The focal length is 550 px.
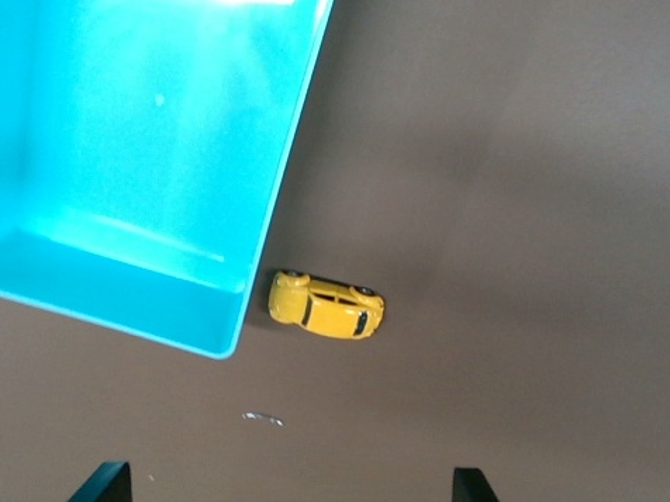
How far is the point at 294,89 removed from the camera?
45.7 cm

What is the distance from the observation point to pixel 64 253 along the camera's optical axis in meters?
0.488

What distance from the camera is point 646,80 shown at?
0.449 metres

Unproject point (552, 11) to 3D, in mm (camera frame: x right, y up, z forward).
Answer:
(167, 184, 435)

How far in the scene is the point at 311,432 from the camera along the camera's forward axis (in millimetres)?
569

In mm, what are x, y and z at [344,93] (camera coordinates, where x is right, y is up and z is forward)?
(7, 128, 457)

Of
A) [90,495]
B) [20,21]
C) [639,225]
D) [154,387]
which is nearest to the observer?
[90,495]

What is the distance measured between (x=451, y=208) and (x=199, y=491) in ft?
1.370

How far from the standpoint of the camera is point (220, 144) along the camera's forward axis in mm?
473

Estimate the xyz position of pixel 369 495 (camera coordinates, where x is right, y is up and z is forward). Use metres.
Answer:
(0.039, -0.276, 0.595)

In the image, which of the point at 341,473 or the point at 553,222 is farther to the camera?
the point at 341,473

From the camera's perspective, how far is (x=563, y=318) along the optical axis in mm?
519

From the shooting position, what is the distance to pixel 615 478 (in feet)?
1.901

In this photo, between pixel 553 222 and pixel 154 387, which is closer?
pixel 553 222

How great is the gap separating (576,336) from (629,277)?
7.3cm

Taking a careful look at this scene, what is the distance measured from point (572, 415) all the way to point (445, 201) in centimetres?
26.9

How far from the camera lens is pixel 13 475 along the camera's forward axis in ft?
1.955

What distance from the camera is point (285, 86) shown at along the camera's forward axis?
0.457m

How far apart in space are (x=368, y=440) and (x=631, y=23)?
1.464 feet

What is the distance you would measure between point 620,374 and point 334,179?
1.131ft

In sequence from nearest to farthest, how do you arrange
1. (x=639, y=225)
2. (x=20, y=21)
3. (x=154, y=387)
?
1. (x=20, y=21)
2. (x=639, y=225)
3. (x=154, y=387)

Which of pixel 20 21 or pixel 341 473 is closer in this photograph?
pixel 20 21

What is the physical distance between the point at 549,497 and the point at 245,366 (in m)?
0.368
